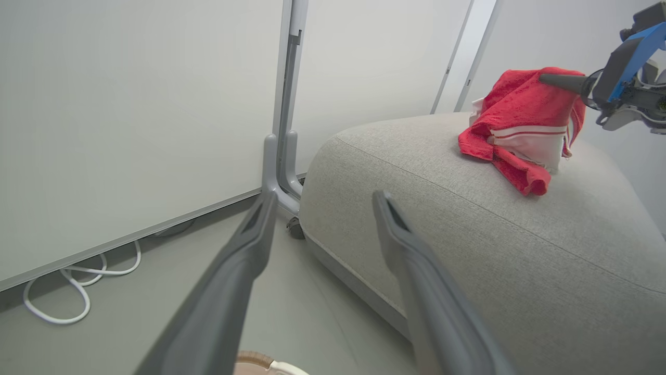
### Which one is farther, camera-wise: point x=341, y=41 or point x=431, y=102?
Point x=431, y=102

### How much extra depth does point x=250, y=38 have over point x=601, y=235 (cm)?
24.6 cm

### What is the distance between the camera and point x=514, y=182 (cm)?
34.5 cm

